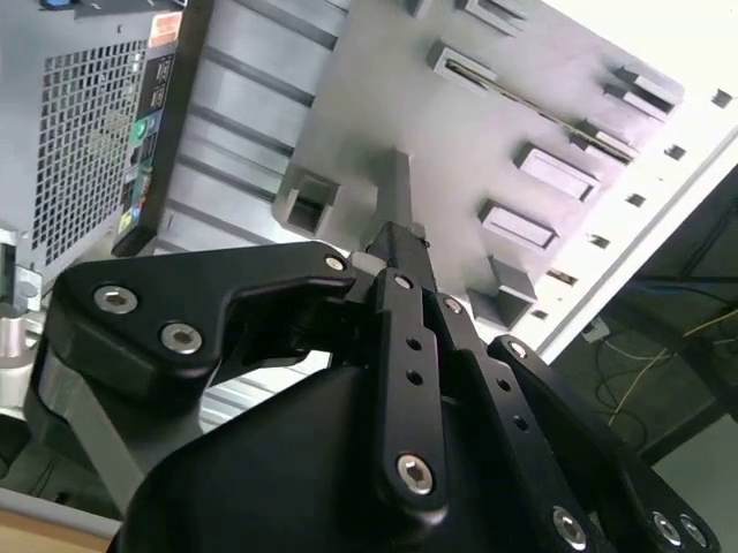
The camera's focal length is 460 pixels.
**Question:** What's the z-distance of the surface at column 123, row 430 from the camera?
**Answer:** Roughly 6.7 cm.

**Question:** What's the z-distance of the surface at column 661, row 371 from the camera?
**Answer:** Roughly 148.5 cm.

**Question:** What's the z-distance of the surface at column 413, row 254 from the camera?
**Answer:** Roughly 15.5 cm.

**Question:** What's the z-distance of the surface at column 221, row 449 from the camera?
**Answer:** Roughly 6.3 cm.

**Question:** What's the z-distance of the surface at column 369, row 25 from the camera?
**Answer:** Roughly 27.9 cm.

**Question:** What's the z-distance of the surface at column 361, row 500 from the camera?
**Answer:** Roughly 6.5 cm.

